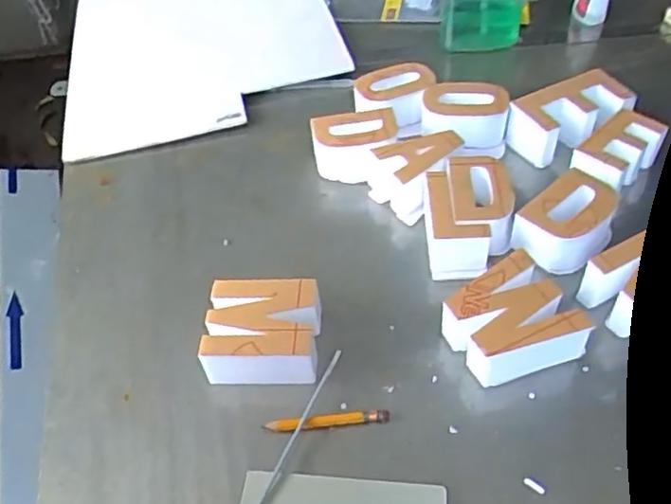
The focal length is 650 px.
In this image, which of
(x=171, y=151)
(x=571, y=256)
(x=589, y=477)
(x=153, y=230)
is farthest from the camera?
(x=171, y=151)

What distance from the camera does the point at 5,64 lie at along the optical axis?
2.24 metres

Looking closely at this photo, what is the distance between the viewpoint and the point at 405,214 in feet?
2.03

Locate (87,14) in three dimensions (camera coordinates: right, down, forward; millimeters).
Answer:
(-507, -485, 1325)

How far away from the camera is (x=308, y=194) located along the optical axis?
644 mm

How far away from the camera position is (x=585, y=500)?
42.5 cm

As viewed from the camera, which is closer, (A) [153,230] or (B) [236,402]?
(B) [236,402]

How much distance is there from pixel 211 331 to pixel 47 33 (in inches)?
74.55

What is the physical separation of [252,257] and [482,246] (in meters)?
0.21

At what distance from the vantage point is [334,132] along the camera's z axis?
2.084ft

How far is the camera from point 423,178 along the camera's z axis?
0.60 metres

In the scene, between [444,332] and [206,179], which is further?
[206,179]

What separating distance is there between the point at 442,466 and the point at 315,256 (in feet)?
0.73

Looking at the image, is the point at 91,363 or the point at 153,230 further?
the point at 153,230

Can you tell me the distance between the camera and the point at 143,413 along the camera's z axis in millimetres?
492

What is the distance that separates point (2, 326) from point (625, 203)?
132.7 cm

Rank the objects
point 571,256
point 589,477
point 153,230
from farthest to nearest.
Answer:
point 153,230 → point 571,256 → point 589,477

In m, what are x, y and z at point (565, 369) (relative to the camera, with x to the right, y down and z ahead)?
(0.174, 0.090, 0.492)

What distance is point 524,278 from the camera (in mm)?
501

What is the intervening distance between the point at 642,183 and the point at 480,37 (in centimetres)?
28.4

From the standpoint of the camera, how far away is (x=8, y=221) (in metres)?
1.77

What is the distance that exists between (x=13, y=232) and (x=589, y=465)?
1.70 meters

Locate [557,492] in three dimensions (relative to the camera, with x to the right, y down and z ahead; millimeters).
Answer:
(148, 160, 431)
